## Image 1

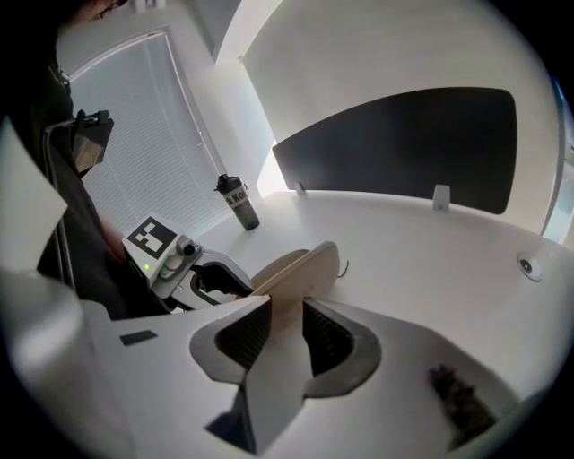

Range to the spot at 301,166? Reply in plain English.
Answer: Approximately 0.526 metres.
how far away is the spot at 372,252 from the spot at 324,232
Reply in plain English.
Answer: Roughly 0.126 metres in a straight line.
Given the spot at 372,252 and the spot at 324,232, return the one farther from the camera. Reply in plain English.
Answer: Looks like the spot at 324,232.
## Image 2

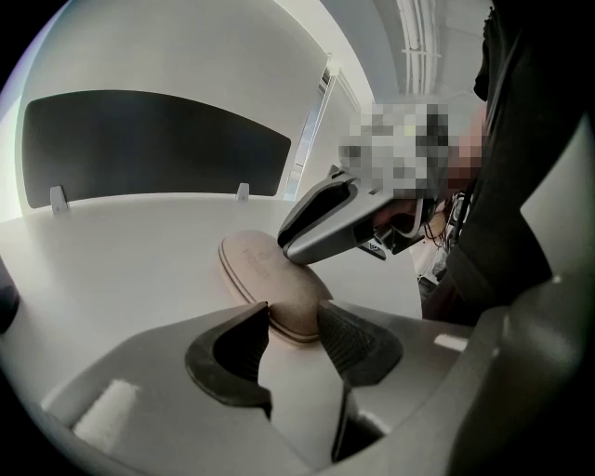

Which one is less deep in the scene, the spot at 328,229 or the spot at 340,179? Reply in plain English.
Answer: The spot at 328,229 sits closer.
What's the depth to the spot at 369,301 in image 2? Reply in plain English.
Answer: Around 0.205 metres.
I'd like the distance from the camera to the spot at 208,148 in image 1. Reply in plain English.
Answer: About 0.657 metres.
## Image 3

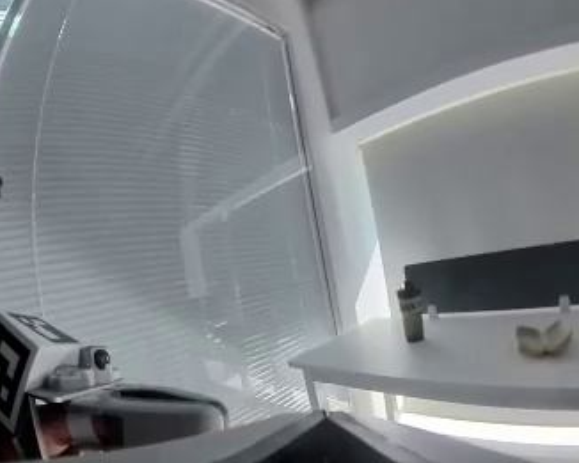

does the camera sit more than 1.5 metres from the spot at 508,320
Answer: No
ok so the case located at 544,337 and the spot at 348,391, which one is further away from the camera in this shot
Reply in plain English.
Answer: The spot at 348,391 lies farther out.
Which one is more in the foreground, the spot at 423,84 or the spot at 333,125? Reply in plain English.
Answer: The spot at 423,84 is closer.
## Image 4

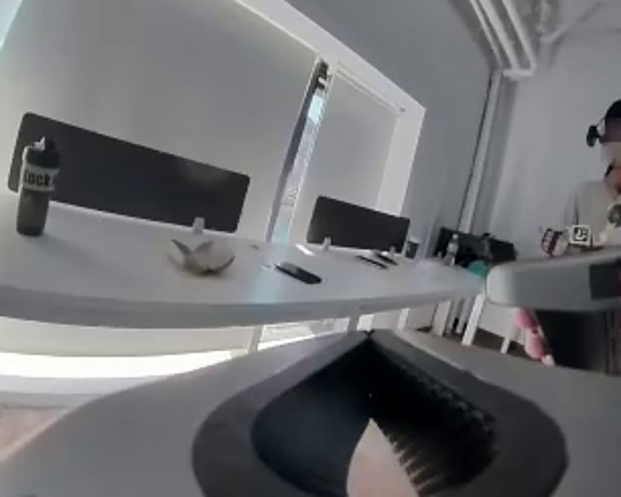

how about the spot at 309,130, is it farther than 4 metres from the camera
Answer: No
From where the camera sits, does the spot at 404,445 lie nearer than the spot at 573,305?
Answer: Yes
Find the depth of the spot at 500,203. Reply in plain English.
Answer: The spot at 500,203 sits about 2.810 metres away.
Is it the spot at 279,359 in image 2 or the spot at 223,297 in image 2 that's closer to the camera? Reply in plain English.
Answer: Should be the spot at 279,359 in image 2.
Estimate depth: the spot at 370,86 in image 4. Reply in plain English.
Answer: Around 1.745 metres.
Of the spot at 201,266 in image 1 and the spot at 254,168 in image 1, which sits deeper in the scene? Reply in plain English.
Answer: My answer is the spot at 254,168 in image 1.
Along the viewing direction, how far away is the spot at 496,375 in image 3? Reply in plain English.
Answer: I'd estimate 0.427 metres.
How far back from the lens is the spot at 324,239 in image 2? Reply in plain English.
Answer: 0.103 metres from the camera.
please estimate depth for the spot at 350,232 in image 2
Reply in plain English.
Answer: Estimated at 0.100 metres.
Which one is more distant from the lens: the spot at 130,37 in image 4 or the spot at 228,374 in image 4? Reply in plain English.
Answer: The spot at 130,37 in image 4 is the more distant one.
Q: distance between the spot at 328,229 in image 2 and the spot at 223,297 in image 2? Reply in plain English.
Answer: That's roughly 0.124 metres.
